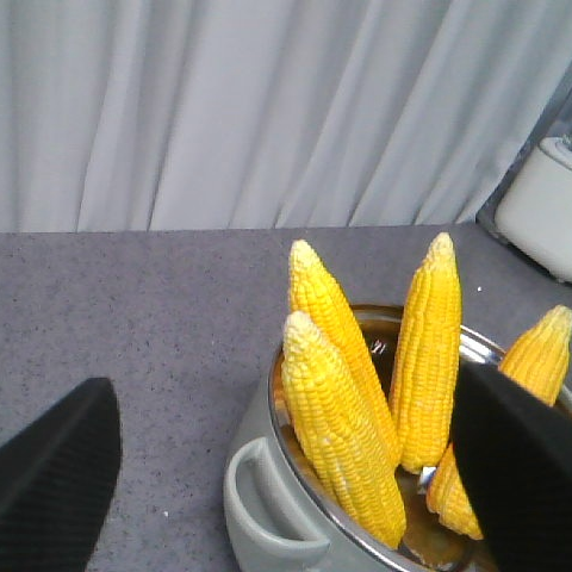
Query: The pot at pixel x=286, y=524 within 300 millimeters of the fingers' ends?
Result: Yes.
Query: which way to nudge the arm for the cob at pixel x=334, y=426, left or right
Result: right
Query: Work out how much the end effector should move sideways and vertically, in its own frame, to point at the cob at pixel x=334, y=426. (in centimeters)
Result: right 3.1; down 13.8
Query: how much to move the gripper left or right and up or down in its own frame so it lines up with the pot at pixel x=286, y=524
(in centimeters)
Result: right 0.4; down 18.7
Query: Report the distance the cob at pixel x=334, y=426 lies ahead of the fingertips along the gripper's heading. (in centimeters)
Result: 17.6
